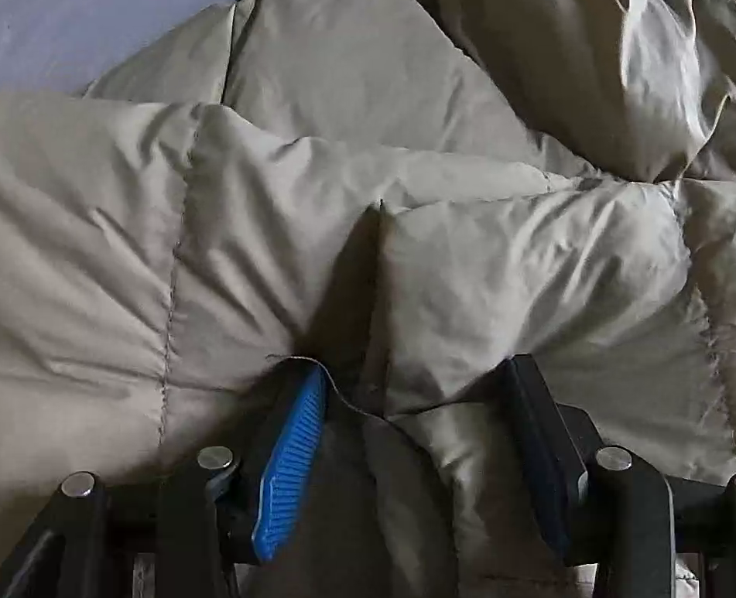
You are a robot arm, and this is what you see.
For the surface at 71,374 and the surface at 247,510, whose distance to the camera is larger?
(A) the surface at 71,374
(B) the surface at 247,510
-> (A) the surface at 71,374
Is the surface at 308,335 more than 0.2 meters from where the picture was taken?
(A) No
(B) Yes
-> (A) No
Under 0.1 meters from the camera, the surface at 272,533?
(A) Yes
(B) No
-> (A) Yes
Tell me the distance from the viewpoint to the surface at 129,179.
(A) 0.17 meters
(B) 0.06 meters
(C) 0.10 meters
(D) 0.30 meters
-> (C) 0.10 meters
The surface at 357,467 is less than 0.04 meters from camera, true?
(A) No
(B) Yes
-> (A) No
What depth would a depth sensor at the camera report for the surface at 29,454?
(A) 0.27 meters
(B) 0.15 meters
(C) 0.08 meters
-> (C) 0.08 meters
